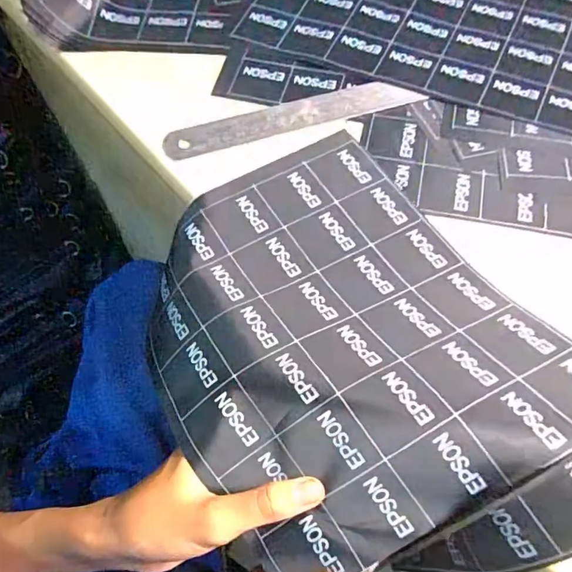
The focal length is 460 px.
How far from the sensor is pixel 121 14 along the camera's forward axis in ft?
1.443

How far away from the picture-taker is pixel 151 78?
1.395ft

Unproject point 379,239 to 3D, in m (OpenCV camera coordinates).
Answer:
(0.058, -0.024, 0.312)

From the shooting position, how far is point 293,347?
0.255 m

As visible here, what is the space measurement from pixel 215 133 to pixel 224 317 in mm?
153

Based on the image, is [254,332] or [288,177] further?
[288,177]

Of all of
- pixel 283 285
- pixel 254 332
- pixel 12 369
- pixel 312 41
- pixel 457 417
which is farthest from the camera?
pixel 12 369

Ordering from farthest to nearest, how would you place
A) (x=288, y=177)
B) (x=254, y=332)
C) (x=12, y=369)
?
(x=12, y=369) > (x=288, y=177) > (x=254, y=332)

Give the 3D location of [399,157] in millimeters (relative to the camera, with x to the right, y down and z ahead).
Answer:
(76, -81, 353)

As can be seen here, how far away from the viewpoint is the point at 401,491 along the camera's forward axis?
0.216 metres

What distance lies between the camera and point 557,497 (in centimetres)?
20.3

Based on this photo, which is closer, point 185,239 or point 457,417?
point 457,417

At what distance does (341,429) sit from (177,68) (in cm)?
33.3

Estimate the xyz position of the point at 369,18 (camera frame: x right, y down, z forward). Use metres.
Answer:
(0.064, -0.203, 0.431)

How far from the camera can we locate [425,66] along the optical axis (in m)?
0.404

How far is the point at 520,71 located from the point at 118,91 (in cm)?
31.7

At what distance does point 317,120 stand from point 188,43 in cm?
13.5

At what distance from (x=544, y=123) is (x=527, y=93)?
0.102 feet

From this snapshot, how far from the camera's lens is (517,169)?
0.348m

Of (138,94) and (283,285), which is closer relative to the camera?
(283,285)

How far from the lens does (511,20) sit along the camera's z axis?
1.426ft

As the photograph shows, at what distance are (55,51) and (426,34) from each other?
0.972 ft

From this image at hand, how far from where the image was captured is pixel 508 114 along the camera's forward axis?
1.227ft
